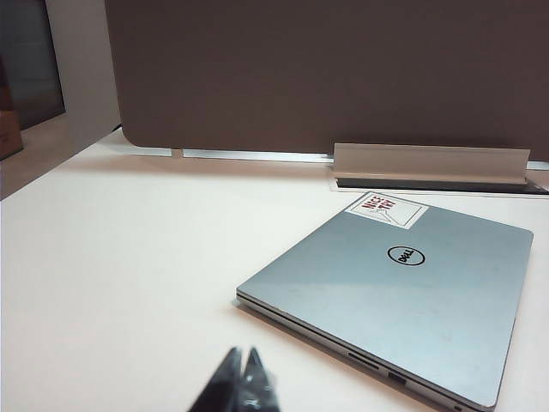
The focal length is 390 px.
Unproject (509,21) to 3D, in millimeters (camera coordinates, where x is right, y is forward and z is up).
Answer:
(400, 685, 327)

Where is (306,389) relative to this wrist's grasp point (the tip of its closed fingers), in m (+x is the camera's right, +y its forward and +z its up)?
(0.028, 0.203, -0.101)

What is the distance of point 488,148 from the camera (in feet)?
2.537

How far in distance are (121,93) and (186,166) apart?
184mm

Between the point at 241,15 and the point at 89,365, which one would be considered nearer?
the point at 89,365

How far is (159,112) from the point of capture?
0.776m

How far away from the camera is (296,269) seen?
0.411m

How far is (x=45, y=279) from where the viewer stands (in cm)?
41.6

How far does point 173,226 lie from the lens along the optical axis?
534 millimetres

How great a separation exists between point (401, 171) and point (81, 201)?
0.584 meters

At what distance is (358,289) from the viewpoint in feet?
1.253

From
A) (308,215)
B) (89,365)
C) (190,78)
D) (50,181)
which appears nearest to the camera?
(89,365)

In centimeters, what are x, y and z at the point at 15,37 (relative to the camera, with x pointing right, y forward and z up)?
(-149.3, 217.3, 95.0)

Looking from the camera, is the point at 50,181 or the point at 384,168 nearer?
the point at 50,181

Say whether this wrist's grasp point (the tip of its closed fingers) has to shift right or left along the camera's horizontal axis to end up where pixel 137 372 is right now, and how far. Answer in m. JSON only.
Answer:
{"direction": "left", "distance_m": 0.103}

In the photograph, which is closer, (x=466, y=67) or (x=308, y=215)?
(x=308, y=215)

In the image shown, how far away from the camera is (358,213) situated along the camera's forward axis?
55.4 cm

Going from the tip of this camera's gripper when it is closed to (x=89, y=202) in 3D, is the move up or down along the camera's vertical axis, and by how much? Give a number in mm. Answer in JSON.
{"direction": "up", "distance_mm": 44}

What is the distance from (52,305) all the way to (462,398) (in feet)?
1.193

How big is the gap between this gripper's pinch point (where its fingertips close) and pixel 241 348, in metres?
0.254

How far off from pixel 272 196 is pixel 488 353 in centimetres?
40.0

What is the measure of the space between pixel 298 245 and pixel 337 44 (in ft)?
1.412

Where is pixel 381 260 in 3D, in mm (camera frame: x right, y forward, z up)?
(111, 435, -60)

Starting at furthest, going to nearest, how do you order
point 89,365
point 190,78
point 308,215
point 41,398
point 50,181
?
1. point 190,78
2. point 50,181
3. point 308,215
4. point 89,365
5. point 41,398

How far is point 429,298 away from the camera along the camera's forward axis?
374 mm

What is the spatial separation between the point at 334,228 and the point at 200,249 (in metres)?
0.172

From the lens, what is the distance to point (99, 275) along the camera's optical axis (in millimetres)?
424
